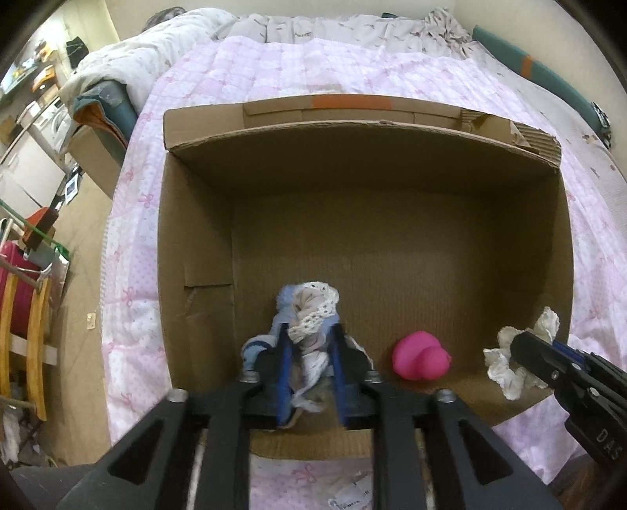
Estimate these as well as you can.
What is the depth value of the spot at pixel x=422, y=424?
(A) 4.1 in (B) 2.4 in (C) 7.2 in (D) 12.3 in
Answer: (B)
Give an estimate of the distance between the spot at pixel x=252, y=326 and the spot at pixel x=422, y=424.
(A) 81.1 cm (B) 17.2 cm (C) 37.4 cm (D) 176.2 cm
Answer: (B)
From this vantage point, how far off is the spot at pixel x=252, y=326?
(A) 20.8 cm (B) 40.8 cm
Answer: (A)
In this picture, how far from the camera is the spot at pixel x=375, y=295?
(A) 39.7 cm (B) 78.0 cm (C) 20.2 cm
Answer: (C)
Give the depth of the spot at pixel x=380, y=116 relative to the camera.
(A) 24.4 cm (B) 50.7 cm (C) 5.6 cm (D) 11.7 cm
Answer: (A)
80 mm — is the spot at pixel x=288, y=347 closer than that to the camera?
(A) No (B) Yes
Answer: (A)
